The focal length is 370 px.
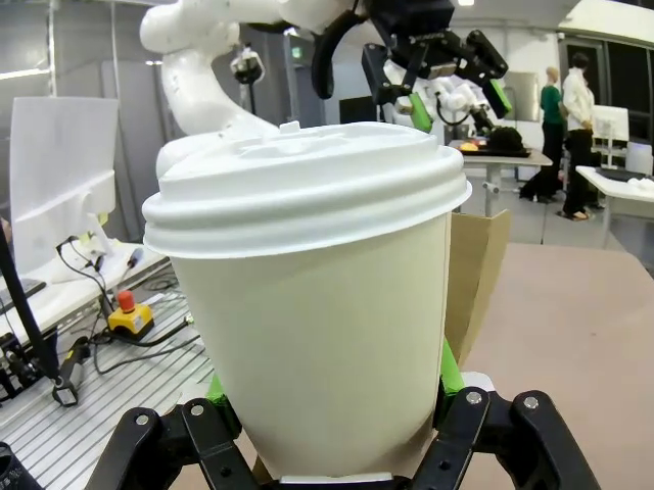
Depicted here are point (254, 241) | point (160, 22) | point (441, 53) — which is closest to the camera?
point (254, 241)

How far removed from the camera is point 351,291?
0.073 meters

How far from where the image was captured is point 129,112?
9.745 feet

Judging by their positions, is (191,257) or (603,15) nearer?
(191,257)

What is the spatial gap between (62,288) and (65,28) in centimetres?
283.4

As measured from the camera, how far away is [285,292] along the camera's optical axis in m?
0.072

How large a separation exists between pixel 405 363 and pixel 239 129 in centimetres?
62.1

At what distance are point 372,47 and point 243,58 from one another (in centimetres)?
193.5

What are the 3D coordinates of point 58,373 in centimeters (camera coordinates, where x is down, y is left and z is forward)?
(18.7, 42.6, 46.3)

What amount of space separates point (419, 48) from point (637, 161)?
474.6 centimetres

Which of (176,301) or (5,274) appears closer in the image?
(5,274)

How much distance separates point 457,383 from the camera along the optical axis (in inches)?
4.37

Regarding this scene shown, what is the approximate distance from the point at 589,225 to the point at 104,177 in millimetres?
3903

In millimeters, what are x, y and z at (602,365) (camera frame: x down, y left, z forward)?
(126, -314, 328)

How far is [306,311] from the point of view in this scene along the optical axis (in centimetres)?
7.4

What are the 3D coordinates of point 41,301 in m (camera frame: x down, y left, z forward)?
(0.112, 0.691, 0.712)

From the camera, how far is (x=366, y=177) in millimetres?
70

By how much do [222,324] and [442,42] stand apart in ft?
1.192

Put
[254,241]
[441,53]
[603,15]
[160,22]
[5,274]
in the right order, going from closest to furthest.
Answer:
1. [254,241]
2. [441,53]
3. [5,274]
4. [160,22]
5. [603,15]

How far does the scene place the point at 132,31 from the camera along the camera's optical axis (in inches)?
109.01

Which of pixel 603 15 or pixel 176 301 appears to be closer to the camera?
pixel 176 301

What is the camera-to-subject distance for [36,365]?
49.1cm

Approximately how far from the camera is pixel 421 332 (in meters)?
0.088
